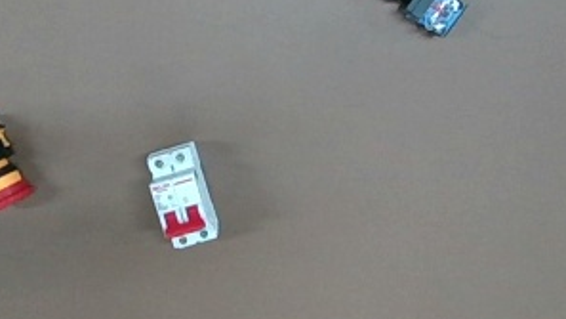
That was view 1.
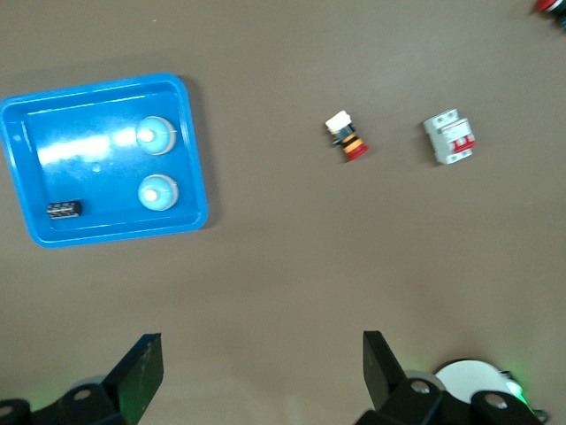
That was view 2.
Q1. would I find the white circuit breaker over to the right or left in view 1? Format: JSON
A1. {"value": "left"}

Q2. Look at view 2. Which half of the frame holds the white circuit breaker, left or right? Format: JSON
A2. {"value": "right"}

